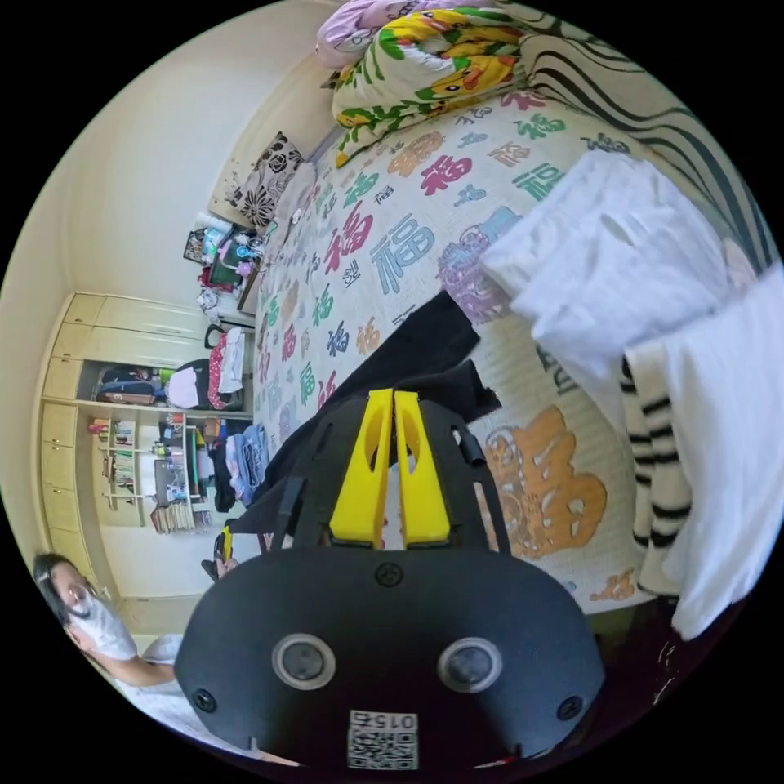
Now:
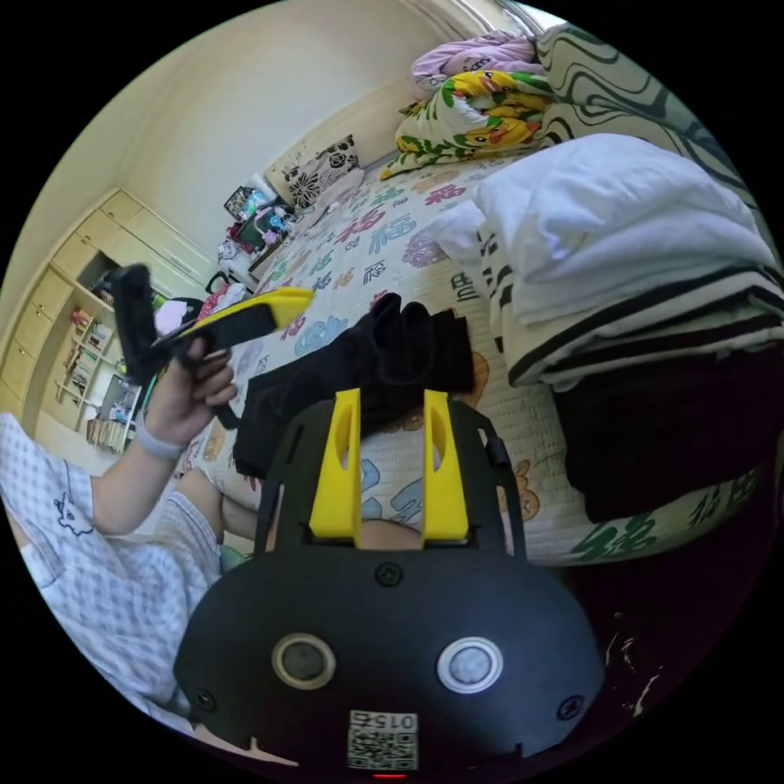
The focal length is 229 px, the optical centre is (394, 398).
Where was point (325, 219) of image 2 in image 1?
[294, 233]
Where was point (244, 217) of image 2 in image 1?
[209, 260]
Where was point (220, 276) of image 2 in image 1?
[213, 329]
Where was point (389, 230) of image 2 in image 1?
[395, 248]
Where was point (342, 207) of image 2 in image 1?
[307, 213]
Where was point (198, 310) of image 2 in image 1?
[206, 370]
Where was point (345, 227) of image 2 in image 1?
[328, 244]
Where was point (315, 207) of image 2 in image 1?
[277, 222]
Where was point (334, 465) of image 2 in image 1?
moved
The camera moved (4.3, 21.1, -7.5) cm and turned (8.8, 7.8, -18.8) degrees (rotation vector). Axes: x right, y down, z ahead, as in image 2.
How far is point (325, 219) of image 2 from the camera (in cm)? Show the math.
Match in image 1: (294, 233)
Lens distortion: too large to triangulate
Estimated depth ~ 103.3 cm
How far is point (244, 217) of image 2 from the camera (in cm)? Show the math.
Match in image 1: (209, 260)
Lens distortion: too large to triangulate
Estimated depth ~ 137.8 cm
